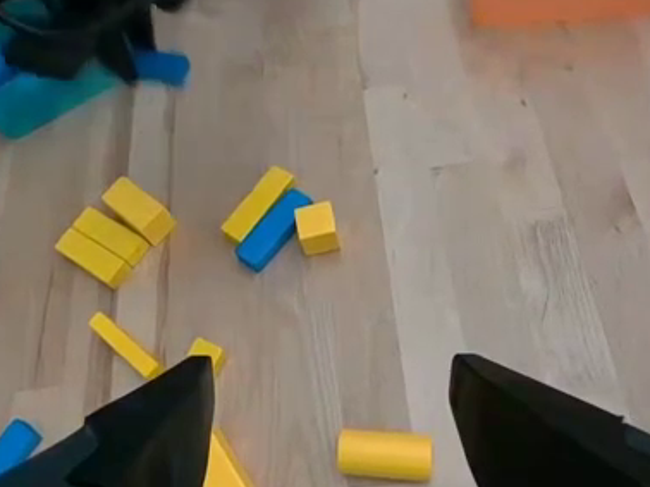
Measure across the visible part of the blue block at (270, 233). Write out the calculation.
Actual size: about 7.8 cm
Edge pixels: (244, 264), (304, 195)
Size in the image = sqrt((304 - 244)^2 + (264 - 195)^2) = 91 px
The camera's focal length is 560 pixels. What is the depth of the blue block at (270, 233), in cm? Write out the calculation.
Distance from the camera = focal length * actual size / size in the image = 560 * 7.8 / 91 = 48.0 cm
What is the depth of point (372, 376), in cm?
40.9
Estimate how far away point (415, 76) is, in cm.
51.3
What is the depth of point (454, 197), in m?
0.45
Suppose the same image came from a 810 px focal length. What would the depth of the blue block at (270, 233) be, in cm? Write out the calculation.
Distance from the camera = focal length * actual size / size in the image = 810 * 7.8 / 91 = 69.4 cm
